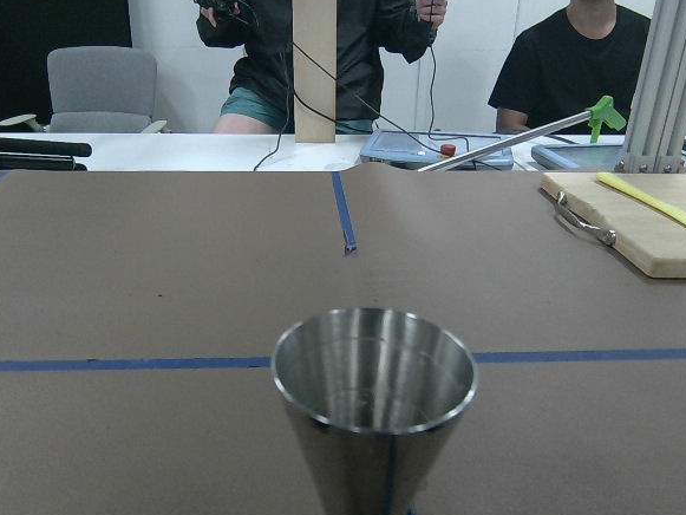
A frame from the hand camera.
Please determine how far apart the surface at <239, 111> and the surface at <332, 65> are. I need it in millimetres. Just the number. 372
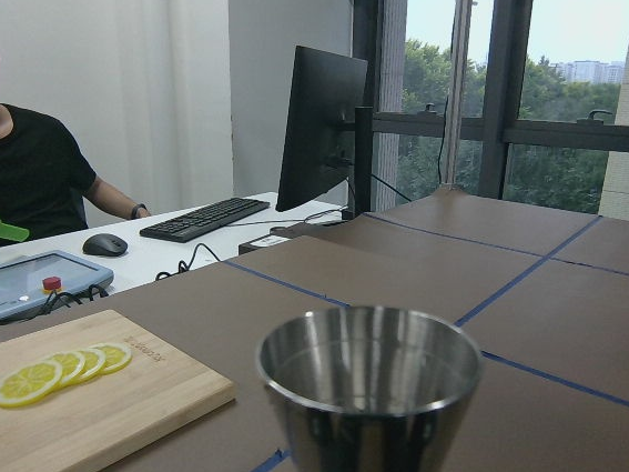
Please determine how far apart the surface at <576, 467> and the surface at <202, 113> are. I need it in millimetres. Just the number. 2387
